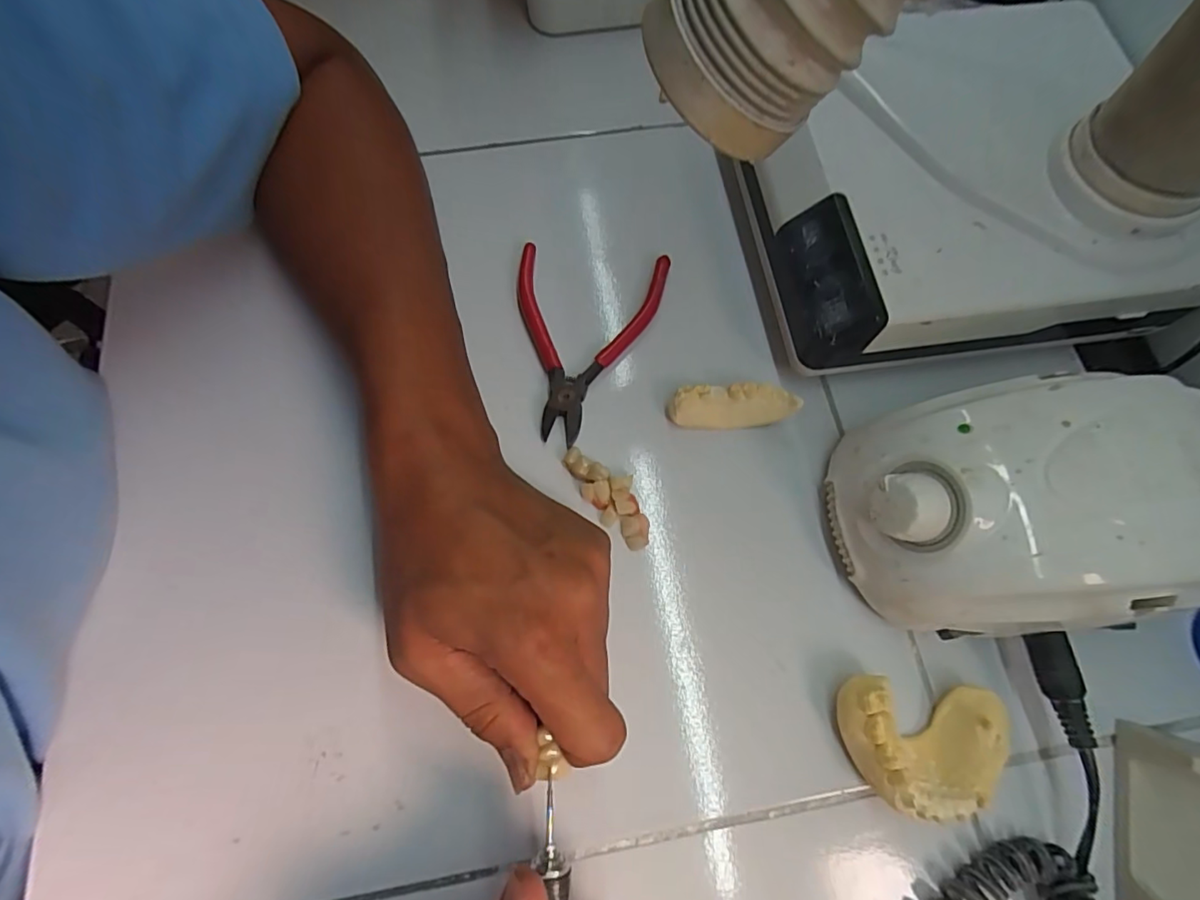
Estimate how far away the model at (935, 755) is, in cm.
23.6
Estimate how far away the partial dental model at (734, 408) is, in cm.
29.1
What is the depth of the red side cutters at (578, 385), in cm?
30.7
